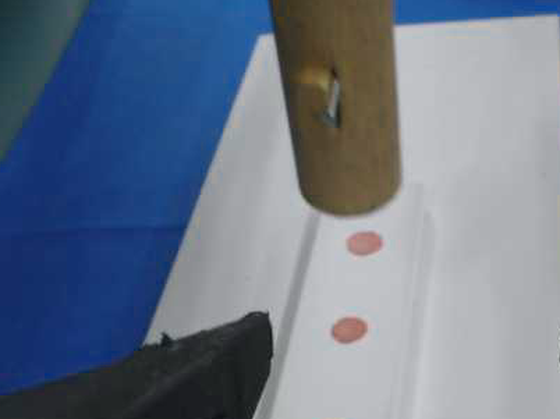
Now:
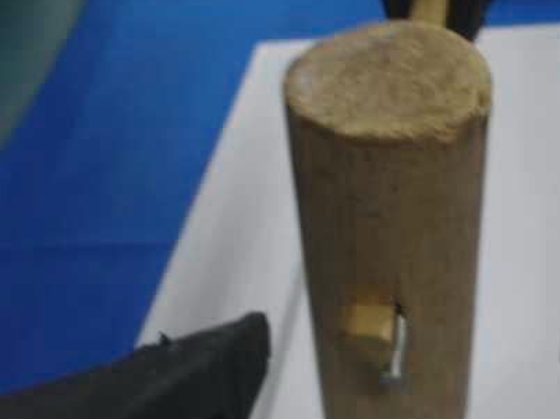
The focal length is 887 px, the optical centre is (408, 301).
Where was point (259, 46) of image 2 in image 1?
[260, 38]
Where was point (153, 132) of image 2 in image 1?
[161, 119]
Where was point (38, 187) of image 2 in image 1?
[51, 170]
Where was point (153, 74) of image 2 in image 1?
[159, 64]
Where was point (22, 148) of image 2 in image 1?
[35, 134]
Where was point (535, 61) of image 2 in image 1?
[524, 51]
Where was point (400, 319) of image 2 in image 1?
moved
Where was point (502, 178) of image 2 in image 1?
[492, 161]
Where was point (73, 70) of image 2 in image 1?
[81, 60]
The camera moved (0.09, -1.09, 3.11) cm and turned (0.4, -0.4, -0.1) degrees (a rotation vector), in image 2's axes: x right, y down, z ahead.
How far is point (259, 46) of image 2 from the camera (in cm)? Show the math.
Same point in image 1: (260, 38)
Lens distortion: small
Corrected for the turn = (260, 38) rotated by (-0.4, 0.4, 0.1) degrees = (267, 45)
Parallax in x = 267 - 259 = 8 px, too small to triangulate
Estimated depth ≈ 64.6 cm
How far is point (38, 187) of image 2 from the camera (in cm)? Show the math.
Same point in image 1: (51, 170)
Lens distortion: small
Corrected for the turn = (51, 170) rotated by (-0.4, 0.4, 0.1) degrees = (59, 176)
Parallax in x = 59 - 38 = 21 px
Pixels from centre = 59 - 408 = -349 px
Depth = (focal length · move right - pixels from centre · move ahead) / parallax = (887 · 0.09 - (-349) · 3.11) / 21 = (79.83 - (-1085.39)) / 21 = 1165.22 / 21 = 55.5 cm
